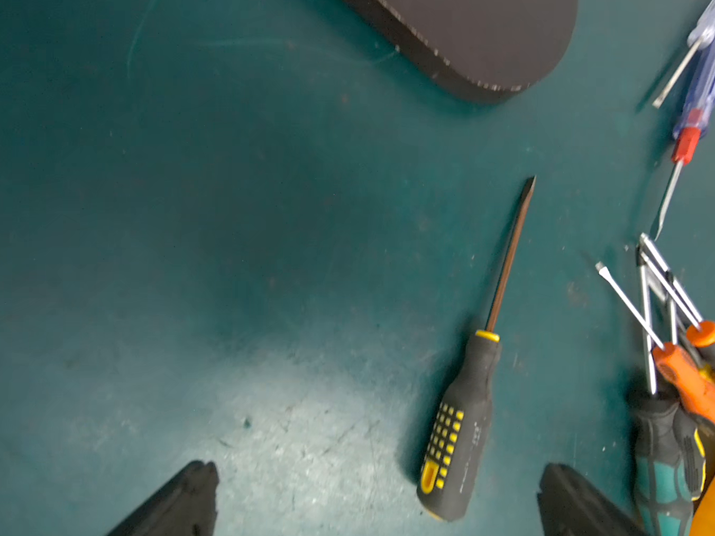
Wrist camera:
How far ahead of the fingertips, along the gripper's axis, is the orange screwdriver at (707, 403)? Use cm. ~11.8 centimeters.
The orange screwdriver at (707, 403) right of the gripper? Yep.
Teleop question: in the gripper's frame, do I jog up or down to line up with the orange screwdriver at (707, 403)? Down.
